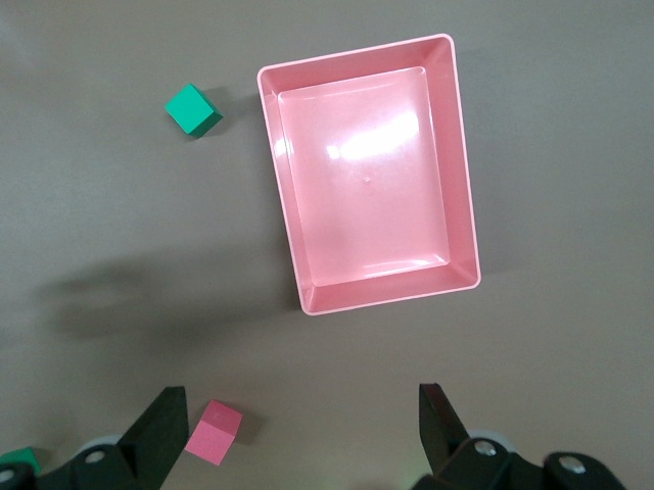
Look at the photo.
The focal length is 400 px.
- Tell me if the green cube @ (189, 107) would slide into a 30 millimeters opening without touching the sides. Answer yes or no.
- No.
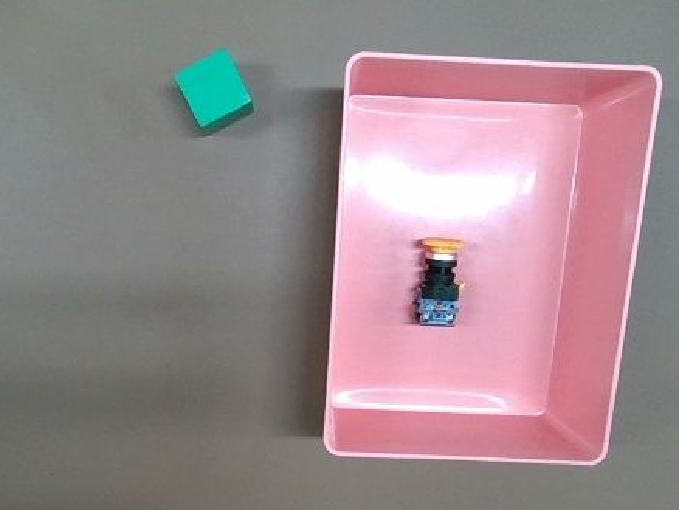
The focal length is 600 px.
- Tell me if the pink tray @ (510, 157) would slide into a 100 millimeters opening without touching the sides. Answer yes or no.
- No.
